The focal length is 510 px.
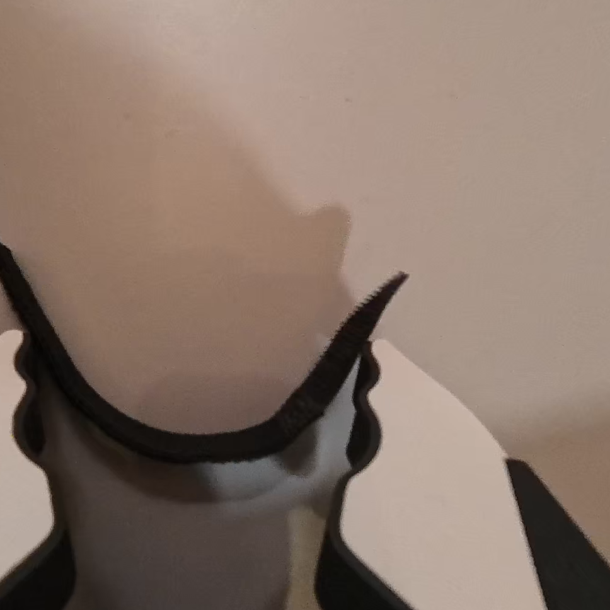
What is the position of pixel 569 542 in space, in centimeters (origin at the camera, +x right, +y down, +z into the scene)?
(3.7, 3.5, 8.0)

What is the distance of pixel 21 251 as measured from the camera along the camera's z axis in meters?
0.131

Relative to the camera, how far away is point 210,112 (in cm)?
14.5

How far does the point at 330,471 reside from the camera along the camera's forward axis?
0.491 feet

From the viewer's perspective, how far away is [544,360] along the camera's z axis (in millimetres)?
166

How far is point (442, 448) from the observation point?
0.095m

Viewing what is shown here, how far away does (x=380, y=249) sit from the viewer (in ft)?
0.509

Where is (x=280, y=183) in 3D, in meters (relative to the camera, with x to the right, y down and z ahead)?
(-0.009, -0.033, 0.149)

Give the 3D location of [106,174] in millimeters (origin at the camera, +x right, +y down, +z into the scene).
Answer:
(-56, -36, 137)

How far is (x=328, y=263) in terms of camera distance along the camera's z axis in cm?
15.2

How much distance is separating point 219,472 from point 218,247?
0.213 feet

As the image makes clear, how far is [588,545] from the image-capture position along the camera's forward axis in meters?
0.080

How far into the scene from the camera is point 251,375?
14.5cm
